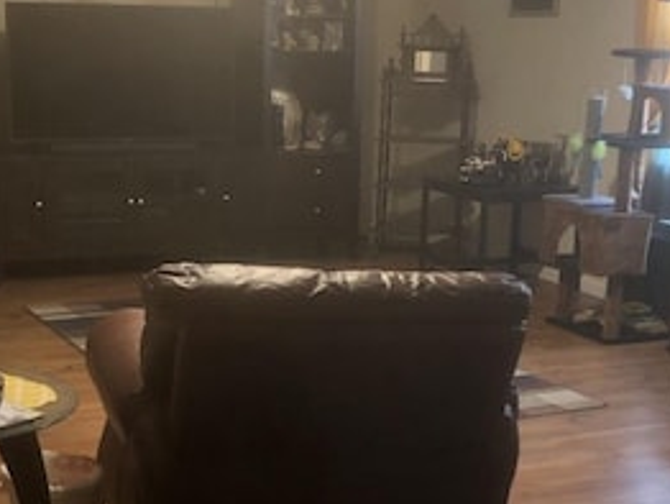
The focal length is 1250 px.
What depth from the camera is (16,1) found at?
6.61 metres

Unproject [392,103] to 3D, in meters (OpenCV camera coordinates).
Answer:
(0.35, -0.90, 7.63)

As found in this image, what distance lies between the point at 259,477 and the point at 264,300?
422 mm

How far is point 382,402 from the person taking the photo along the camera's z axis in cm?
264

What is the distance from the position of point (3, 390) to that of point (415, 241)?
520 centimetres

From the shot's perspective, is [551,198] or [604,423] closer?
[604,423]

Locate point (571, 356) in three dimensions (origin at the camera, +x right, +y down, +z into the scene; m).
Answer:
(1.00, 0.45, 5.34)

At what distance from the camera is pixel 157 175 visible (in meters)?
6.74

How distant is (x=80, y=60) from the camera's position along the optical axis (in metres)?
6.55

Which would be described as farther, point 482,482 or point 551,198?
point 551,198

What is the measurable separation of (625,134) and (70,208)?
2.85 metres

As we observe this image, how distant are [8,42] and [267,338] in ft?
14.4

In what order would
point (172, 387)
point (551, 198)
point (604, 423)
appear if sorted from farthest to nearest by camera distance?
point (551, 198)
point (604, 423)
point (172, 387)

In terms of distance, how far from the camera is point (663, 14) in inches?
231

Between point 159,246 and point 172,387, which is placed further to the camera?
point 159,246

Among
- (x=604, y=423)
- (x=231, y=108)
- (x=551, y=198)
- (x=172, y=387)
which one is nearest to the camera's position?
(x=172, y=387)

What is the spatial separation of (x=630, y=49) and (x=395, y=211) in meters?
2.20

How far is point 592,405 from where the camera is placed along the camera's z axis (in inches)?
184

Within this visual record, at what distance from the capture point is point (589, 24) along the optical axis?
21.3 feet

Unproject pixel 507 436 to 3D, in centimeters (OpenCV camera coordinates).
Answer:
(39, 42, 283)

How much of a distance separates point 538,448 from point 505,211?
324 centimetres

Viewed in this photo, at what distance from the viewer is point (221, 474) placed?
8.61 feet

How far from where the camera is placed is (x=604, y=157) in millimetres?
6422
